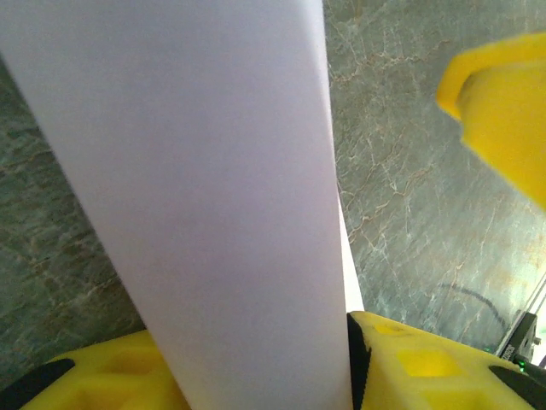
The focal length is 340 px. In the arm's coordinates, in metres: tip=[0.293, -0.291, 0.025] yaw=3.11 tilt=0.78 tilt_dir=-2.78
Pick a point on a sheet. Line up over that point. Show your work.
Sheet: pixel (196, 196)
Going straight down, the gripper lands at: (241, 311)
Error right in the picture ≈ -0.034 m
Error up in the picture ≈ 0.043 m
Picture right, in the arm's axes = (cos(yaw), sin(yaw)) = (cos(3.11), sin(3.11)) = (-1.000, 0.032)
Picture up, in the arm's axes = (-sin(yaw), cos(yaw)) = (-0.032, -1.000)
Move = error right × picture right + error up × picture up = -0.034 × (-1.000, 0.032) + 0.043 × (-0.032, -1.000) = (0.033, -0.044) m
Target = tip + move = (0.293, -0.291) + (0.033, -0.044) = (0.326, -0.335) m
Length of the move = √(0.033² + (-0.044)²) = 0.055 m
Already lined up (within 0.02 m)? 0.055 ≥ 0.02, so no
